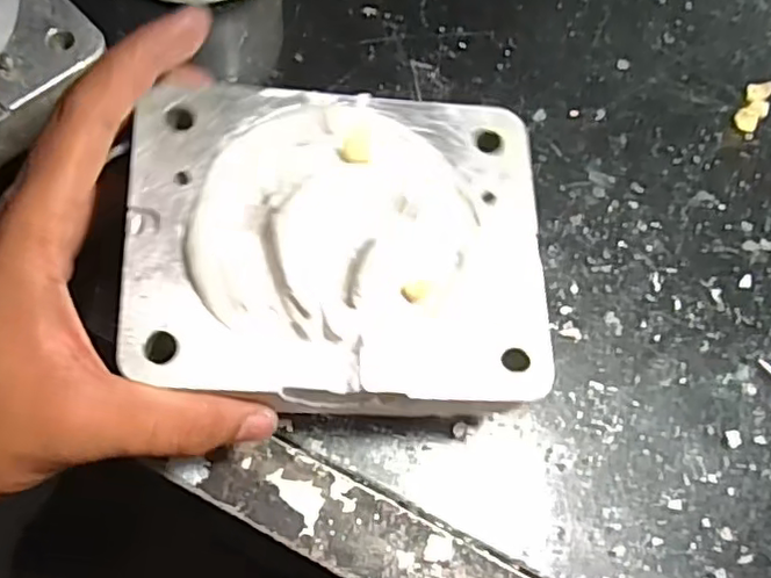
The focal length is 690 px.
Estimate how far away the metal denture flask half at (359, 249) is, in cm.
23.5
